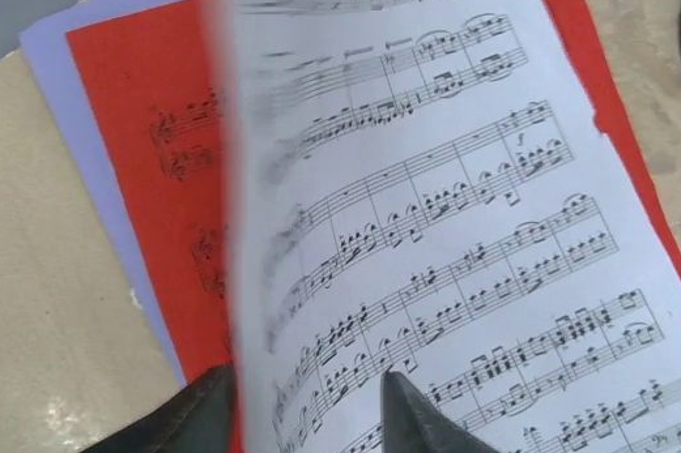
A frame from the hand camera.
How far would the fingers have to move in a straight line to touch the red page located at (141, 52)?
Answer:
16.2 cm
